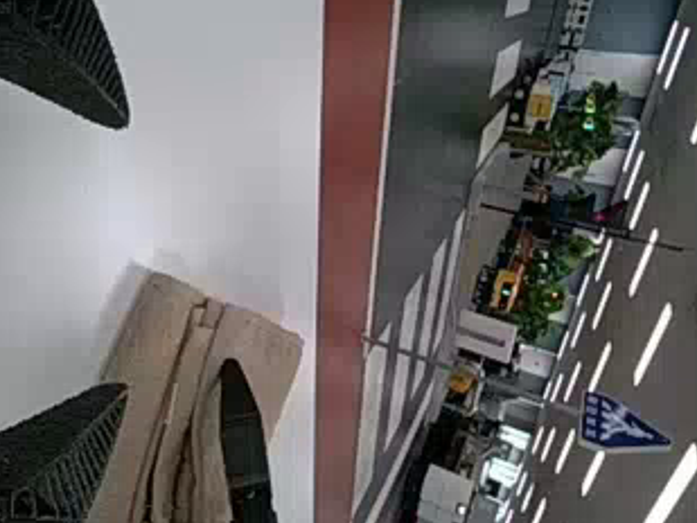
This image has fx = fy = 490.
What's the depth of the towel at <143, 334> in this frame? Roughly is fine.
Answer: About 0.3 m.
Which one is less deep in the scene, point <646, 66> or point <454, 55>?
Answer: Point <454, 55>.
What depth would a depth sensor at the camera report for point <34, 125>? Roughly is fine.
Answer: About 0.2 m.
